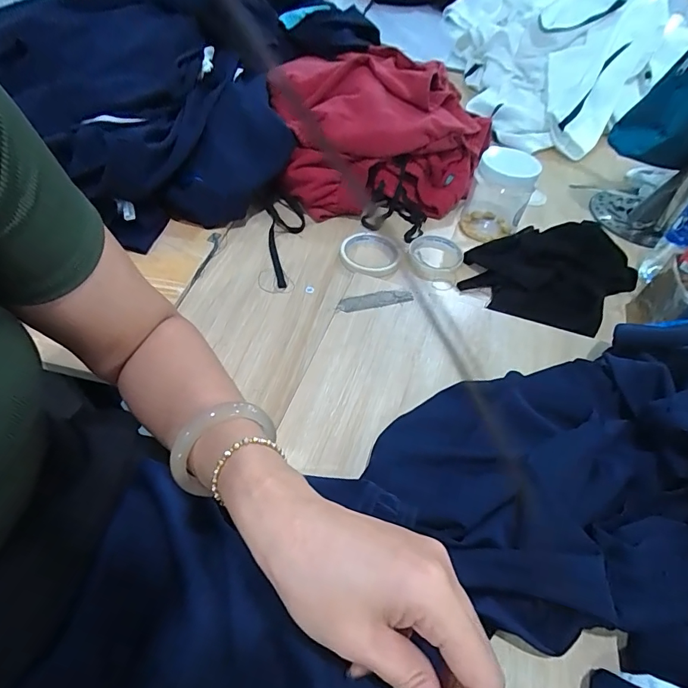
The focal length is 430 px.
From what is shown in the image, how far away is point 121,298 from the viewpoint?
0.307 metres

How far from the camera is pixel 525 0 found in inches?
54.61

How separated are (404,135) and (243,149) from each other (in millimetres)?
257

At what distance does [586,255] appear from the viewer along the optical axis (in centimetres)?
64.6

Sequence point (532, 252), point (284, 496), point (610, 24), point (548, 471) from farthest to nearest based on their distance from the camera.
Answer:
point (610, 24), point (532, 252), point (548, 471), point (284, 496)

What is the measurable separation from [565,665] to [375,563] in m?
0.247

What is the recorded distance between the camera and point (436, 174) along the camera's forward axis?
744mm

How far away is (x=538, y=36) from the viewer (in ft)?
3.310

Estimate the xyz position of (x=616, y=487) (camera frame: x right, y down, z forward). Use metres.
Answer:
(0.229, 0.120, 0.359)

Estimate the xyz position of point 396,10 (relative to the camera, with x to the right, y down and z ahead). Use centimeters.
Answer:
(18.7, -119.5, 153.5)

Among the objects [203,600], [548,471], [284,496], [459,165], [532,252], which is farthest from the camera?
[459,165]

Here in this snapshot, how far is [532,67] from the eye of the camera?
102.3 centimetres

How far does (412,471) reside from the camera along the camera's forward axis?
1.241 feet

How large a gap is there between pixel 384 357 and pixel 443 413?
10.0cm

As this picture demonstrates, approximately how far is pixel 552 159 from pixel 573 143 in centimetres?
7.5

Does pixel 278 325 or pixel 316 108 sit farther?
pixel 316 108

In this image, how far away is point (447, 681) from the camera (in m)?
0.196

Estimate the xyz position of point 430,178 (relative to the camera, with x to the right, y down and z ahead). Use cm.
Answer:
(15.1, -28.9, 74.7)

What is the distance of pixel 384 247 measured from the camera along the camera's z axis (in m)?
0.688

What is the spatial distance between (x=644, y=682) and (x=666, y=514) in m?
0.124

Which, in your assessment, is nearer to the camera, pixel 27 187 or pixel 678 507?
pixel 27 187

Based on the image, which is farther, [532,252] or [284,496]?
[532,252]

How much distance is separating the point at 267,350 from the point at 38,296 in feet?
1.005
